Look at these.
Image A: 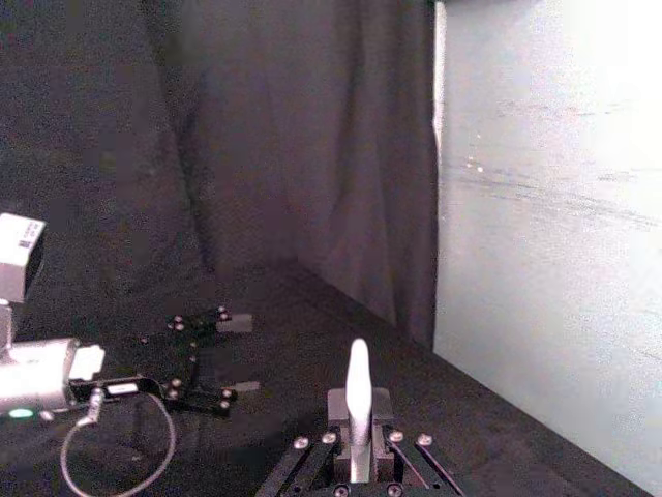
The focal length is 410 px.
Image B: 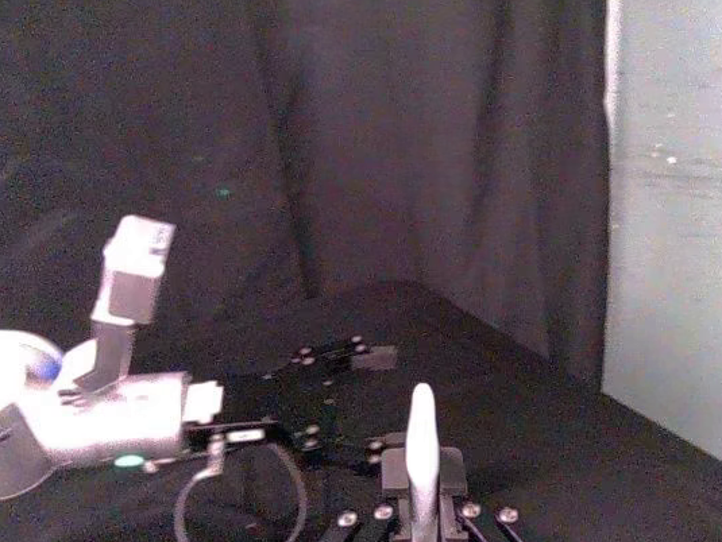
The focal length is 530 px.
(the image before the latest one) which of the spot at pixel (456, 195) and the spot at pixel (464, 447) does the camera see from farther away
the spot at pixel (456, 195)
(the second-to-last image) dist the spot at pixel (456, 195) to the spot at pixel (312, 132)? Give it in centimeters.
31.6 centimeters
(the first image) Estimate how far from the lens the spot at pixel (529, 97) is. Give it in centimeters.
65.2 centimeters
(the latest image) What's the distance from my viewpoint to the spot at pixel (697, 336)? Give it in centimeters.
74.8 centimeters
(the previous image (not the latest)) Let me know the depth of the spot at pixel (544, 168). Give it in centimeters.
65.9 centimeters
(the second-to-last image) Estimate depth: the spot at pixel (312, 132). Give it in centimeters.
79.8 centimeters
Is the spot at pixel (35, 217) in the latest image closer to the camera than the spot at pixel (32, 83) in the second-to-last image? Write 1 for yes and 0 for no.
0
